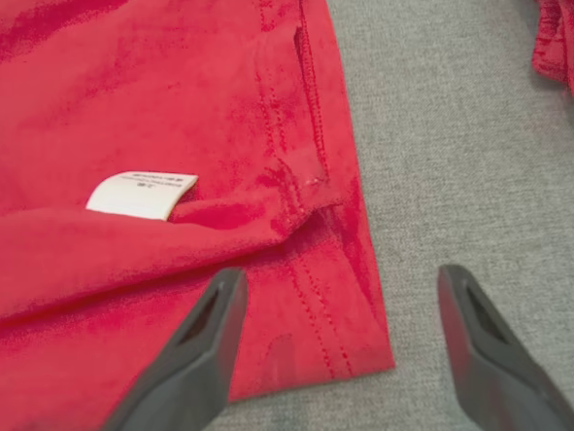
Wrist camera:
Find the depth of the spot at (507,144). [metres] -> 0.169 metres
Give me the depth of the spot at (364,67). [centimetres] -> 20.0 centimetres
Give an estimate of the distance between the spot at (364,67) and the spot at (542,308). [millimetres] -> 117 millimetres
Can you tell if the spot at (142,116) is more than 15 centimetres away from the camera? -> yes
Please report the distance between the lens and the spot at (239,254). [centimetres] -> 14.6 centimetres
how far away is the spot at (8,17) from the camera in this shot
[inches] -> 8.8 inches
